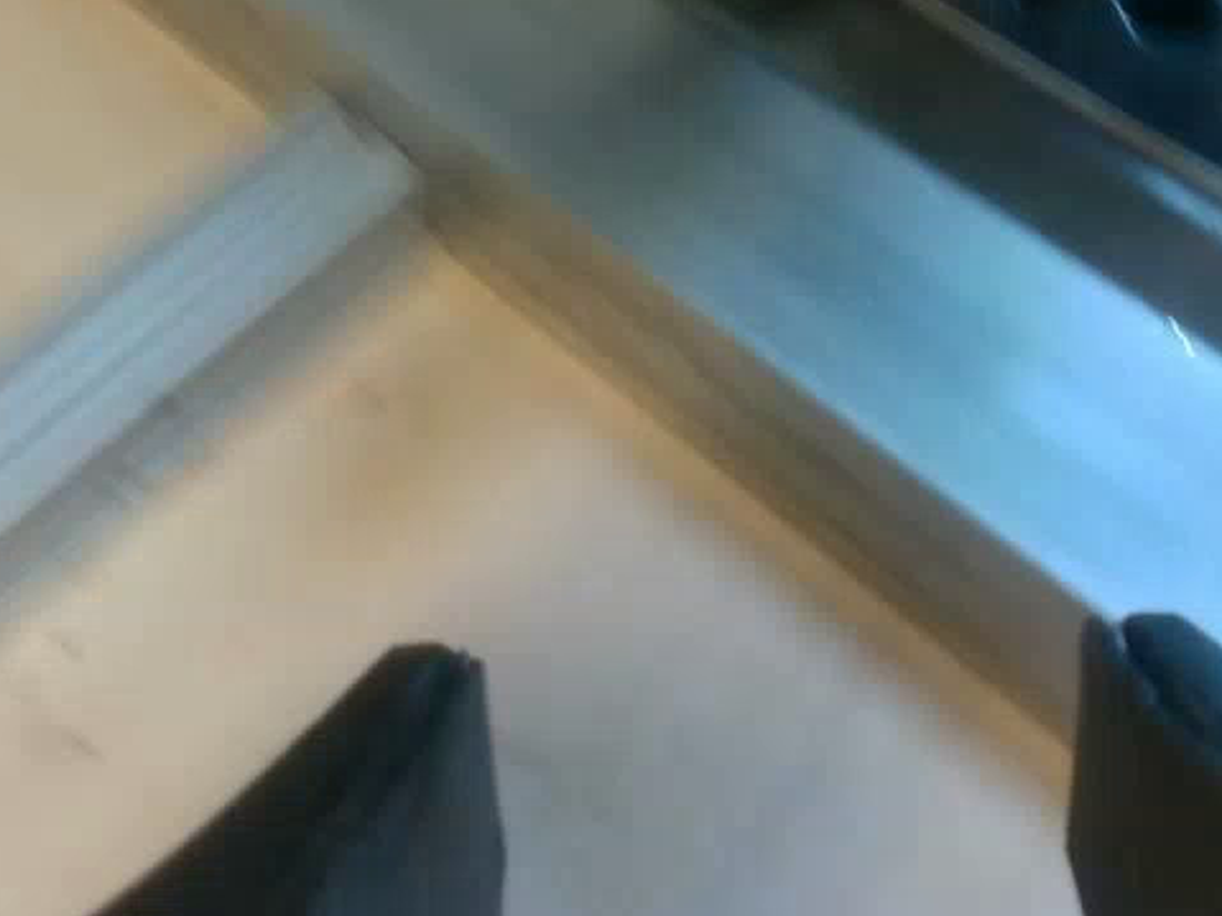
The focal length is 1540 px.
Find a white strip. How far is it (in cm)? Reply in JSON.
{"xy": [179, 304], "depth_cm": 30.0}
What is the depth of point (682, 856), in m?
0.267
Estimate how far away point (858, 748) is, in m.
0.276
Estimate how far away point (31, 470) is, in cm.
28.7
